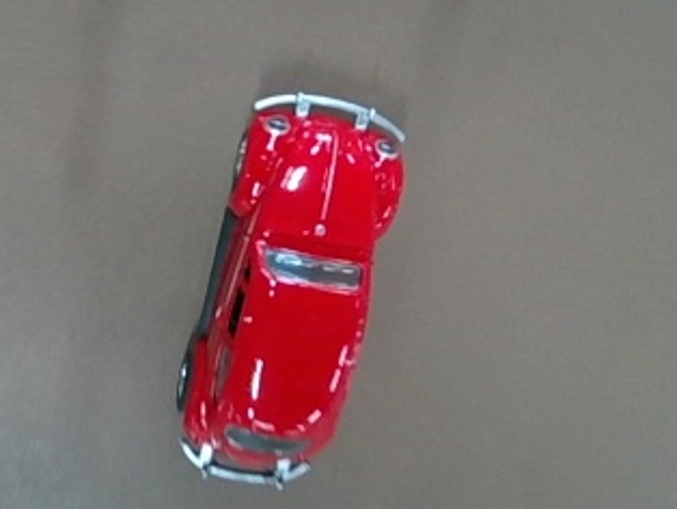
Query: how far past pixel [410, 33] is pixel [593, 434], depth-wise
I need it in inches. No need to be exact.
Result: 2 inches
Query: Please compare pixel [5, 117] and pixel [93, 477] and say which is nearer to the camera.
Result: pixel [5, 117]
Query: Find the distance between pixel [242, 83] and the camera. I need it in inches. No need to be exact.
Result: 9 inches
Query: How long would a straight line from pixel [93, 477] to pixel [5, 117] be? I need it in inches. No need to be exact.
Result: 5 inches
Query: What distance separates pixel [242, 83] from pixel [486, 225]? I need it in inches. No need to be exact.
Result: 3 inches
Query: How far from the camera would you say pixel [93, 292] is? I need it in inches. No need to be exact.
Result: 10 inches
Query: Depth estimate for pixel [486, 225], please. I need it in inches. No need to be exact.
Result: 10 inches
